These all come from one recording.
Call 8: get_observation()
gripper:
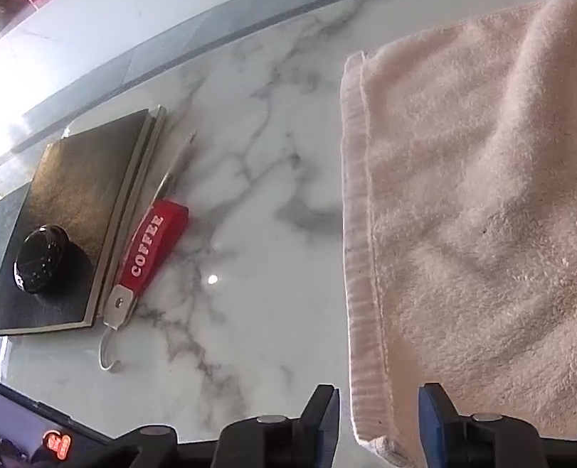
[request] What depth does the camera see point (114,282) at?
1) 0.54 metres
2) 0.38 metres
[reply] 2
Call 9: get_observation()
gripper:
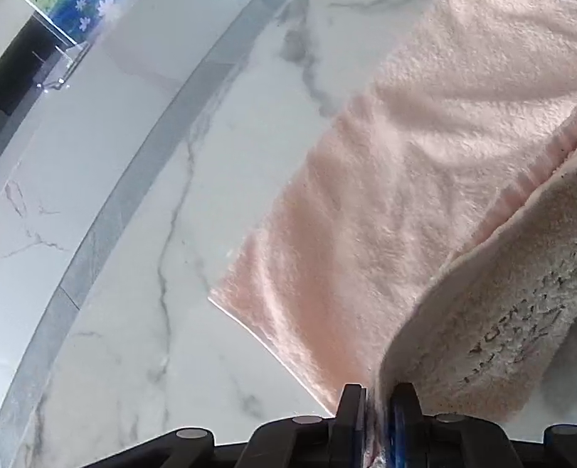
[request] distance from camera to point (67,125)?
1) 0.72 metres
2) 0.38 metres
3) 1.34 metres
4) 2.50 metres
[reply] 3
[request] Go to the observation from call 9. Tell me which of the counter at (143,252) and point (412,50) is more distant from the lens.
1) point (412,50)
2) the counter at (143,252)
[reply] 2
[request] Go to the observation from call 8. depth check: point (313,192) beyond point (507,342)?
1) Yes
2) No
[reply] 1
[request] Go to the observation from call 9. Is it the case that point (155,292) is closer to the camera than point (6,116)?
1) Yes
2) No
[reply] 1
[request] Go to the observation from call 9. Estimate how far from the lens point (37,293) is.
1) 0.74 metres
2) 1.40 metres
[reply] 2
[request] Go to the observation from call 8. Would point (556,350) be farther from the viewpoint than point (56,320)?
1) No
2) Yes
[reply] 1
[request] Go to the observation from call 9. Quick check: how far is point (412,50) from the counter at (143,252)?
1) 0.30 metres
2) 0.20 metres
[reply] 1
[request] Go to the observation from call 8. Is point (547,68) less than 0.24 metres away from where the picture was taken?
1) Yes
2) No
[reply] 2
